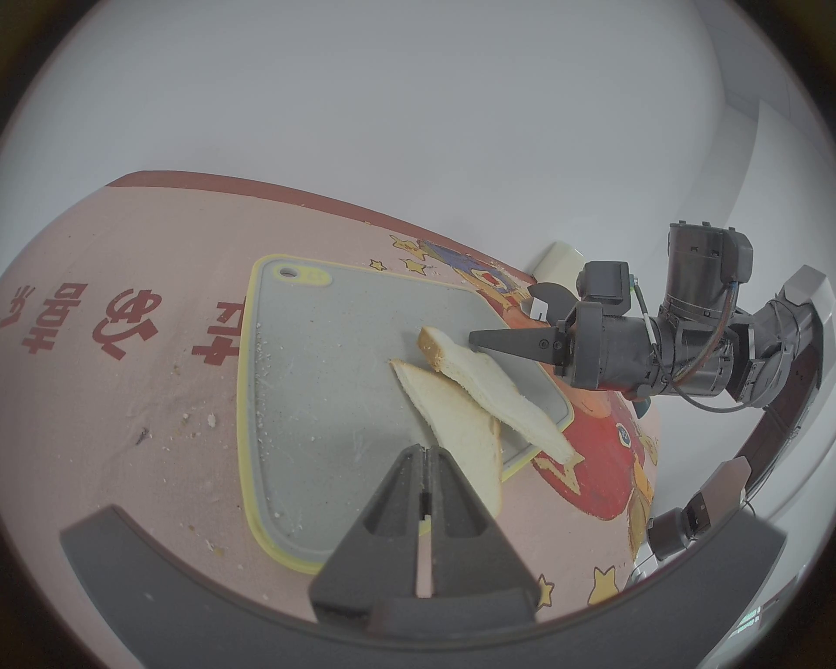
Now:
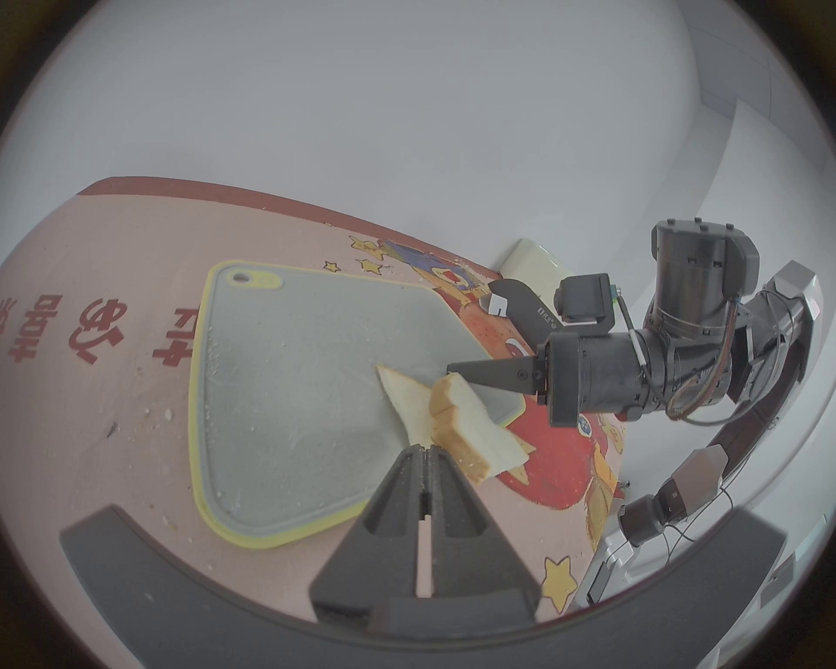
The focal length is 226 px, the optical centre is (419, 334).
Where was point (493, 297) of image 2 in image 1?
[534, 301]
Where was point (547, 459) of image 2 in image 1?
[595, 469]
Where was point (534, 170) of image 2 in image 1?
[569, 172]
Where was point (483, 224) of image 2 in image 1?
[518, 226]
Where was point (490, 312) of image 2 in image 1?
[531, 316]
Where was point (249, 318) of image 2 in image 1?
[300, 315]
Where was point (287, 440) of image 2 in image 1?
[351, 450]
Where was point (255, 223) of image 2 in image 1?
[296, 219]
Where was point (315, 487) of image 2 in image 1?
hidden
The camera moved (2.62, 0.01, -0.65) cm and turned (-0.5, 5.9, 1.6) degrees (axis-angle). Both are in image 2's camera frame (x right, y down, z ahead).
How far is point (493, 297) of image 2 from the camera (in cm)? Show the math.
Match in image 1: (534, 301)
Lens distortion: too large to triangulate
Estimated depth ≈ 36.0 cm
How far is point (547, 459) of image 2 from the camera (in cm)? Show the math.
Match in image 1: (595, 469)
Lens distortion: too large to triangulate
Estimated depth ≈ 17.4 cm
